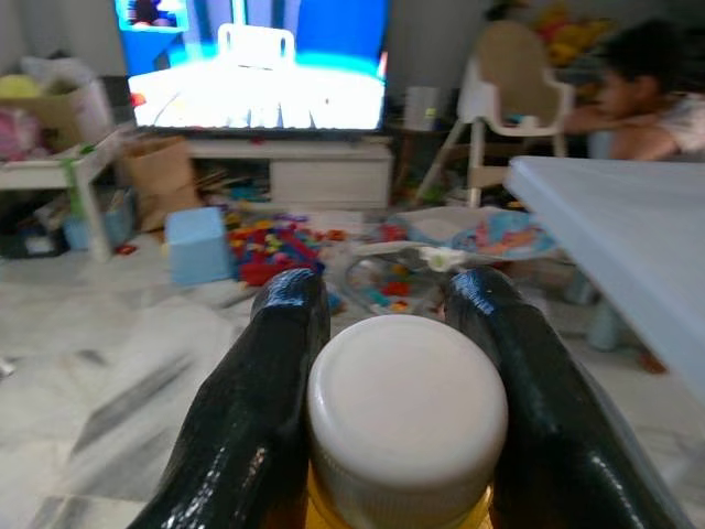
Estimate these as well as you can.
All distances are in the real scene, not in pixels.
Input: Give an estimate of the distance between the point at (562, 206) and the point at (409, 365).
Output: ~21.2in
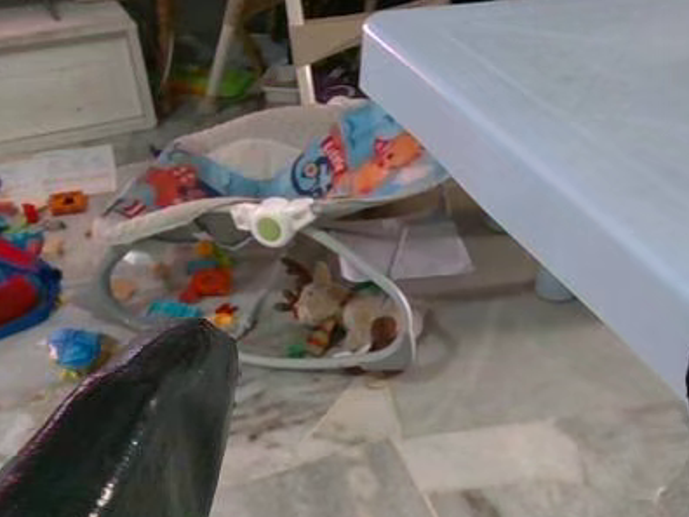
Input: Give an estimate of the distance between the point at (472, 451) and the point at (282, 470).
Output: ~11.5in
